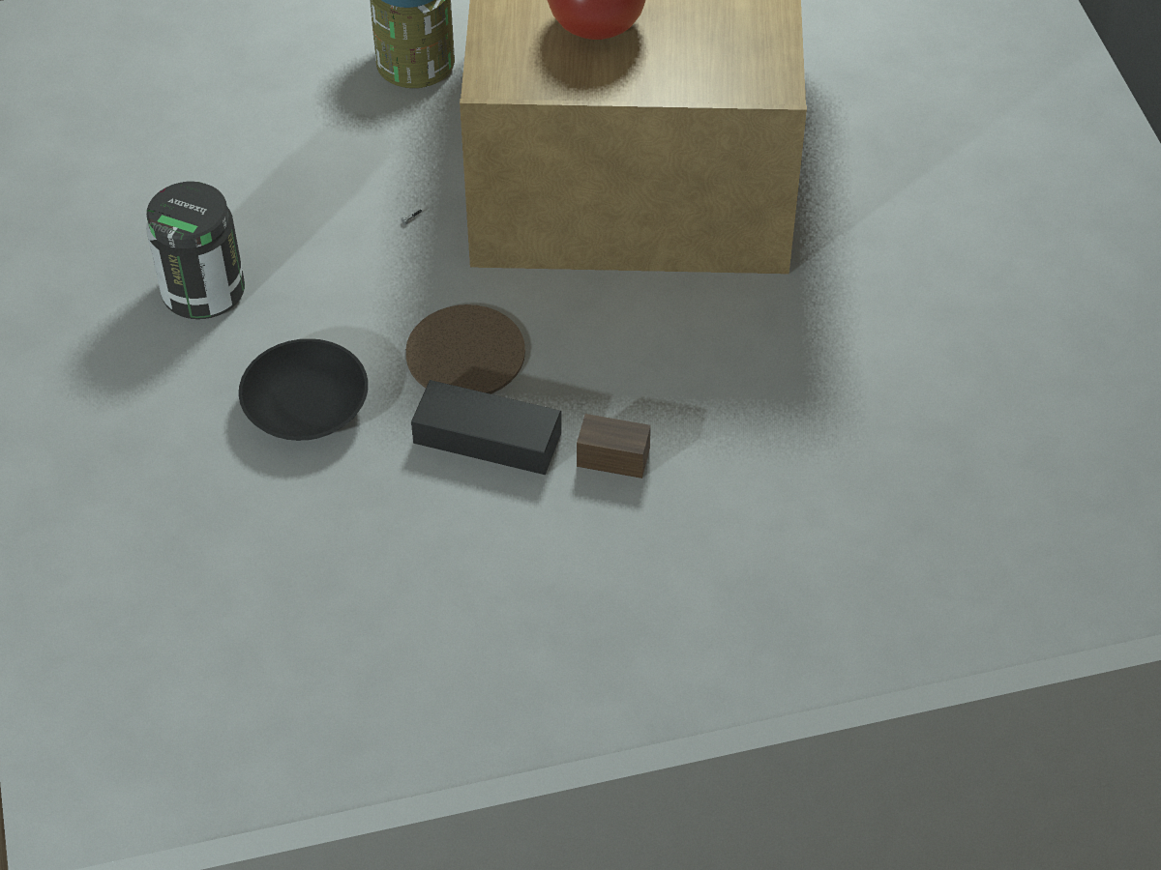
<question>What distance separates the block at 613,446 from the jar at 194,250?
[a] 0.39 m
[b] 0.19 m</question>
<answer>a</answer>
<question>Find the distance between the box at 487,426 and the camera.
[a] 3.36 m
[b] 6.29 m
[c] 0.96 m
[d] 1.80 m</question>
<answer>d</answer>
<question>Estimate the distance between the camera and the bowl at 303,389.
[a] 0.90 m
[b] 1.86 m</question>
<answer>b</answer>
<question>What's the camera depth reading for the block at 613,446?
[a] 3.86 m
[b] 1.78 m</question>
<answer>b</answer>
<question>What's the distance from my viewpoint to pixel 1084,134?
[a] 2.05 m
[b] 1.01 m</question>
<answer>a</answer>
